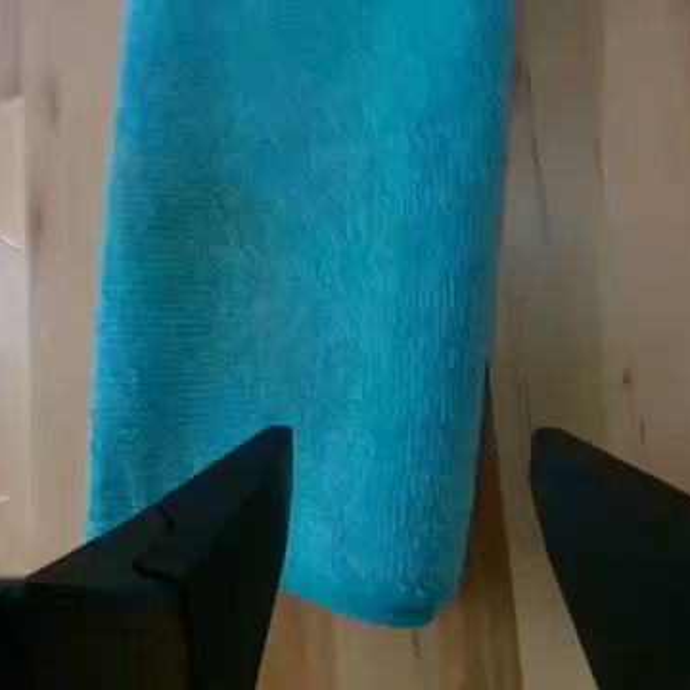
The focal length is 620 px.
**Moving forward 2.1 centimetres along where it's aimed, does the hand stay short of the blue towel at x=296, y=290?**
yes

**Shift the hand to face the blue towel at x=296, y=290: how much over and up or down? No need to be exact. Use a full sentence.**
Pointing the fingers straight at the blue towel at x=296, y=290 calls for a shift of 3 centimetres to the left and 2 centimetres up.

